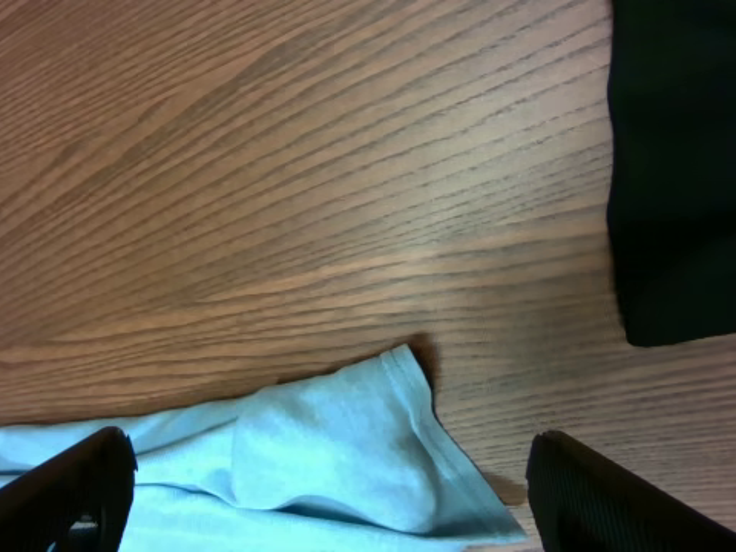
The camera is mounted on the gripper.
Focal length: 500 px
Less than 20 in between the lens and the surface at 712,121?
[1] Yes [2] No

1

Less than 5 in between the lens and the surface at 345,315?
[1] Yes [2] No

2

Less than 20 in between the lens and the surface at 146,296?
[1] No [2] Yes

2

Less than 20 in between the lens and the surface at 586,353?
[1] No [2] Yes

2

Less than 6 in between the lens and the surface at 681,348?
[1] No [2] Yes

1

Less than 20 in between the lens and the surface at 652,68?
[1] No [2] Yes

2

